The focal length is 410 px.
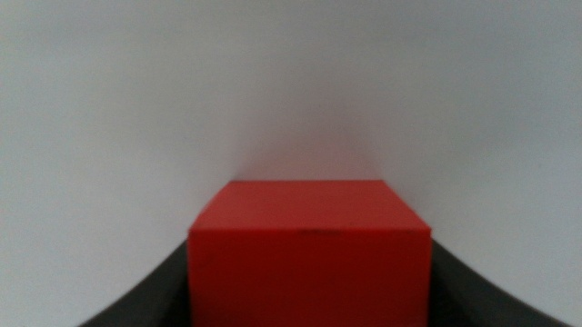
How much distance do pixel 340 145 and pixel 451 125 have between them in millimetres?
34

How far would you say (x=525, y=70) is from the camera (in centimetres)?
12.0

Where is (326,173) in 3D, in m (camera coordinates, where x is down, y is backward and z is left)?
(0.002, -0.127, -0.013)

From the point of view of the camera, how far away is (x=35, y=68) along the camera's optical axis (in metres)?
0.13

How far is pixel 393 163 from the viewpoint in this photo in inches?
4.97

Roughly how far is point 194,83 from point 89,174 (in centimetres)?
4.4

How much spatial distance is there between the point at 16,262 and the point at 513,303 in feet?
0.46

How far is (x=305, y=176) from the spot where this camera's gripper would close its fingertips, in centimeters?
3.0

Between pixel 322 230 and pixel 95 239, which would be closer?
pixel 322 230

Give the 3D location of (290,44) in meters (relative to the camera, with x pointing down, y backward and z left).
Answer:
(-0.036, -0.124, -0.002)

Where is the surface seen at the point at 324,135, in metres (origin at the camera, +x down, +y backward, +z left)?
(-0.009, -0.127, -0.012)

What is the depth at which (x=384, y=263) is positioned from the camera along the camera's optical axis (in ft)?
0.30

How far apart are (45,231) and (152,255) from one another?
0.04 m

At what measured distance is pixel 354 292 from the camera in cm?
9.1

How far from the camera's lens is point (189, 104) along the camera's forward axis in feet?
0.42

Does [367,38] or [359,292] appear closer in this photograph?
[359,292]

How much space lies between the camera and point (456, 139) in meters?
0.12

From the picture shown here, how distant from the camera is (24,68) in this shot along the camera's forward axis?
0.414 ft

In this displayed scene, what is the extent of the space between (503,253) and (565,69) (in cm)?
5.7

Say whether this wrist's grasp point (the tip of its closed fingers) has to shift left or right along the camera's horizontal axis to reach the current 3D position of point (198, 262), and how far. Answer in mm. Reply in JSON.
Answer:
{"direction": "left", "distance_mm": 26}

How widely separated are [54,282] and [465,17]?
152mm

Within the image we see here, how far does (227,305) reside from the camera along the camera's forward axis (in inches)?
3.63

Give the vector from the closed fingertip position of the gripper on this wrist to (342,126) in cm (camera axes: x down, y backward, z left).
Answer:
(-4.4, -0.8, -1.0)
